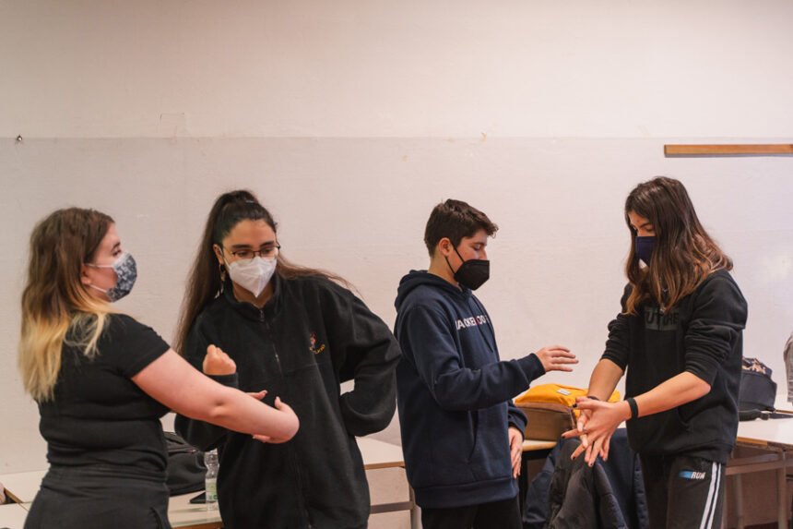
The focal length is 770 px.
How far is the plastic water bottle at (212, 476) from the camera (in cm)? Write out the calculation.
Endpoints: (211, 450), (213, 510)
Actual size ≈ 21.0 cm
Size in the image = √((213 - 211)² + (510 - 450)²) = 60 px
Depth = focal length × actual size / size in the image = 770 × 21.0 / 60 = 269.5 cm
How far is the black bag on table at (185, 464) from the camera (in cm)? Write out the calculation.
Endpoints: (174, 432), (177, 496)
Actual size ≈ 24.1 cm
Size in the image = √((177 - 174)² + (496 - 432)²) = 64 px
Depth = focal length × actual size / size in the image = 770 × 24.1 / 64 = 290.0 cm
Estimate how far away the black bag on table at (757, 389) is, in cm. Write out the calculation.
Endpoints: (754, 357), (748, 420)
Actual size ≈ 32.3 cm
Size in the image = √((754 - 748)² + (420 - 357)²) = 63 px
Depth = focal length × actual size / size in the image = 770 × 32.3 / 63 = 394.8 cm
